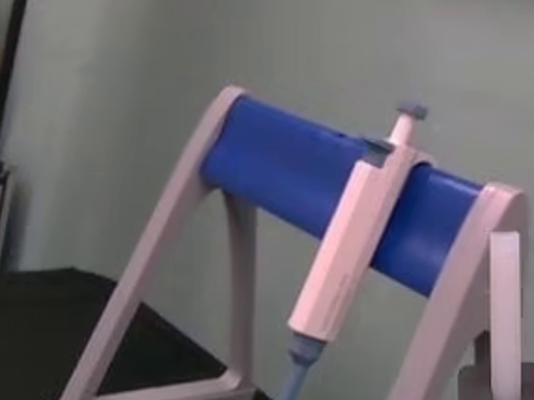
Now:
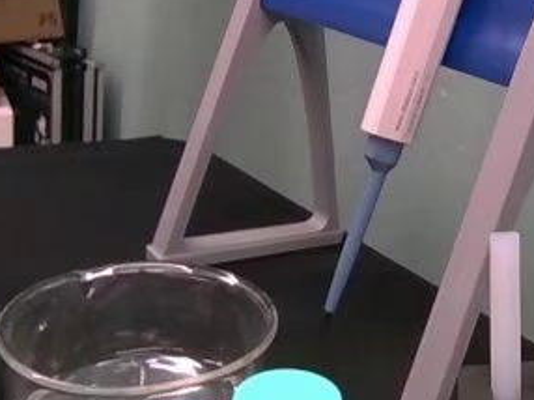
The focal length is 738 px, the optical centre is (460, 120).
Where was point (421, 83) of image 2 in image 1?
[349, 284]
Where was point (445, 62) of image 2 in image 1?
[372, 265]
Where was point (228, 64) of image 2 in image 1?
[161, 228]
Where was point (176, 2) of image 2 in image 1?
[103, 115]
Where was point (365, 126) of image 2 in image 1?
[292, 322]
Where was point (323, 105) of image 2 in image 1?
[250, 266]
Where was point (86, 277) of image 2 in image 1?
out of view
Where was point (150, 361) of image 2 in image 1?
out of view
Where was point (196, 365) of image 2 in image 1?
out of view
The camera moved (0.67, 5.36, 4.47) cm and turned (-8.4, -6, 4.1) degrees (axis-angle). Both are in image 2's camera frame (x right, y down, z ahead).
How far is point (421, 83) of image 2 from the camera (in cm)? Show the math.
Match in image 1: (349, 284)
Lens distortion: small
With the camera's turn undone = (349, 284) rotated by (8.4, 6, -4.1) degrees = (436, 177)
Parallax in y = 177 - 83 = 94 px
Pixels from centre = 177 - 120 = 57 px
Depth = (focal length * move down - pixels from centre * move ahead) / parallax = (738 * 5.36 - 57 * 4.47) / 94 = (3955.68 - 254.79) / 94 = 3700.89 / 94 = 39.4 cm
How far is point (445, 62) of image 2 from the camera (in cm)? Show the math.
Match in image 1: (372, 265)
Lens distortion: small
With the camera's turn undone = (372, 265) rotated by (8.4, 6, -4.1) degrees = (457, 157)
Parallax in y = 157 - 62 = 95 px
Pixels from centre = 157 - 120 = 37 px
Depth = (focal length * move down - pixels from centre * move ahead) / parallax = (738 * 5.36 - 37 * 4.47) / 95 = (3955.68 - 165.39) / 95 = 3790.29 / 95 = 39.9 cm
